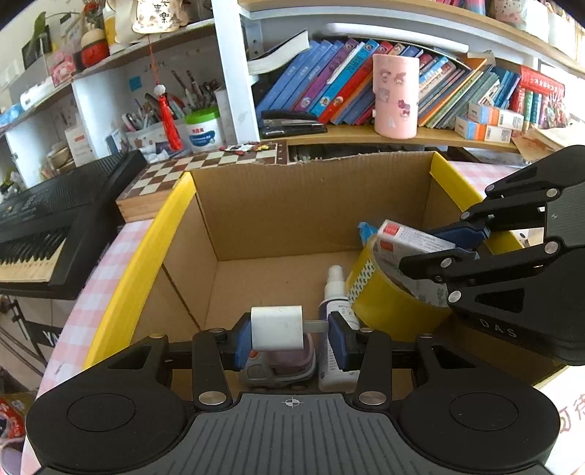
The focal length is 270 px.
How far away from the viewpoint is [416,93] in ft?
1.320

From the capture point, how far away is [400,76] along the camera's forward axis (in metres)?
0.377

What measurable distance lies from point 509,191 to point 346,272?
0.587ft

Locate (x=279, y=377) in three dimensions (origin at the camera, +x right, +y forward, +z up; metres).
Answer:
(-0.010, 0.176, -0.087)

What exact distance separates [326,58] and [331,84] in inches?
2.26

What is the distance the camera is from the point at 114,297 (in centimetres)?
12.1

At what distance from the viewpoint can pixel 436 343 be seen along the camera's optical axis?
8.5cm

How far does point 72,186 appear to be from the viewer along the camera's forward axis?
0.453 m

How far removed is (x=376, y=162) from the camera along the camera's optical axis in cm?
22.5

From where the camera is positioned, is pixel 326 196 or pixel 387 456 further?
pixel 326 196

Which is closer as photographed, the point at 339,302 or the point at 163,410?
the point at 163,410

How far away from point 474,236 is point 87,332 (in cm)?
37.5

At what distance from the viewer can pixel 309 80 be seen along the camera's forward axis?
1.524ft

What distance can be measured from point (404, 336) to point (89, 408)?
0.195 metres

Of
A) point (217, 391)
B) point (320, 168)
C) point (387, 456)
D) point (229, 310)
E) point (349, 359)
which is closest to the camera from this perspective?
point (387, 456)

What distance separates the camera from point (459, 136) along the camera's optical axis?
478mm

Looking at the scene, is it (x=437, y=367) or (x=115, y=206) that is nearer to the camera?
(x=437, y=367)

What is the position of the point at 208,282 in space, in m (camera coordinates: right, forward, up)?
(-0.086, 0.268, -0.031)

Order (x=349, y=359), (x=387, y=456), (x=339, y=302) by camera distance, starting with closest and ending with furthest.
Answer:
1. (x=387, y=456)
2. (x=349, y=359)
3. (x=339, y=302)

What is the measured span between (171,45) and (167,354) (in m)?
0.769

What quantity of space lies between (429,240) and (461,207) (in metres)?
0.057

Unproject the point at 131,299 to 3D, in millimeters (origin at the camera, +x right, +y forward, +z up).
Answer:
(-91, 132, -27)

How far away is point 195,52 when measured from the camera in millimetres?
555
